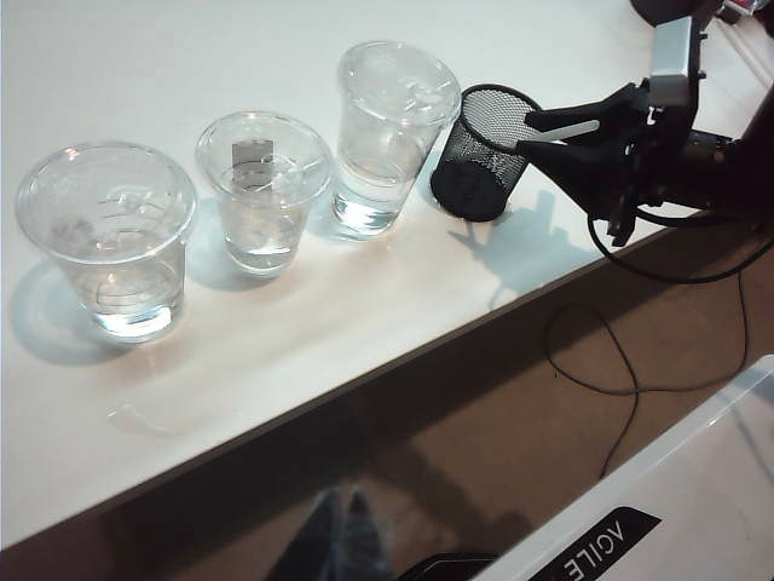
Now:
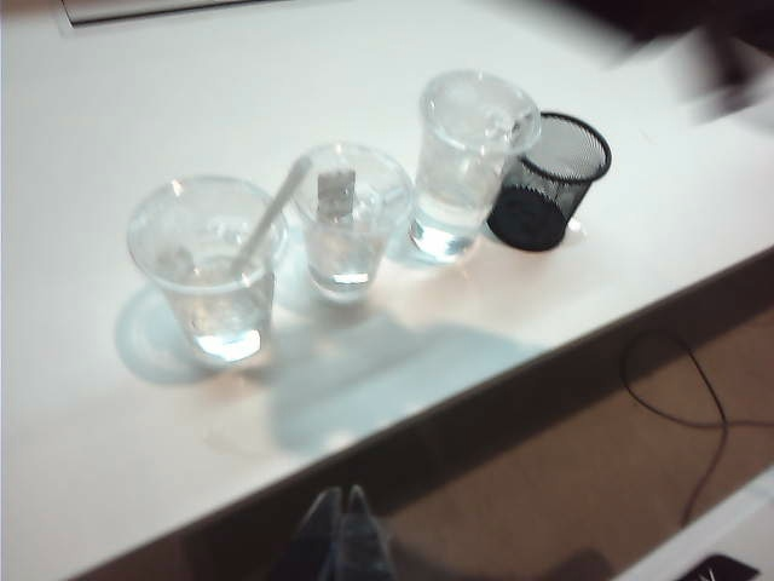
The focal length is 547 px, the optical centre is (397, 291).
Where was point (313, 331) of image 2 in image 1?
[231, 306]
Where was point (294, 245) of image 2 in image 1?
[207, 216]
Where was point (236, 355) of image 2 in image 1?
[146, 332]
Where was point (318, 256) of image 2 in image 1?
[234, 228]
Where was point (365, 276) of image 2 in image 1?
[286, 249]
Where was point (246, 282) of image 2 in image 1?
[152, 255]
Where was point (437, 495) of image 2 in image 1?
[368, 468]
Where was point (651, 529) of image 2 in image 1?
[569, 490]
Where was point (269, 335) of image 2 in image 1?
[182, 312]
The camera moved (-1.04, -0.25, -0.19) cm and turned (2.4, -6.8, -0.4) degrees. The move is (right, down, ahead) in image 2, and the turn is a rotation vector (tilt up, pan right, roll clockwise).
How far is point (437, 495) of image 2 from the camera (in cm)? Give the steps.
In image 1: (368, 468)
Lens distortion: small
Without the rotation = (368, 468) rotated by (-2.4, 6.8, 0.4) degrees = (432, 494)
Shift in x = 432 - 437 = -5 px, too small to triangulate
Depth ≈ 116.0 cm
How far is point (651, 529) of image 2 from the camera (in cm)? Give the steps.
In image 1: (569, 490)
Lens distortion: small
Without the rotation = (569, 490) rotated by (-2.4, 6.8, 0.4) degrees = (646, 528)
Shift in x = 646 - 651 = -5 px, too small to triangulate
Depth ≈ 118.9 cm
